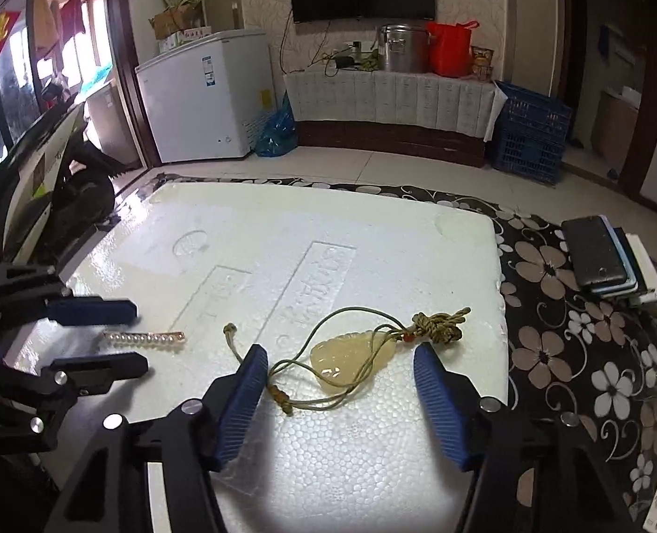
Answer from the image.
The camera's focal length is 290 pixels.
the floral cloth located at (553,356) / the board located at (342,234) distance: 8.7 inches
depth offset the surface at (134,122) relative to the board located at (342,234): 55.5 inches
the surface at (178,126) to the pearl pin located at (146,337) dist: 76.3 inches
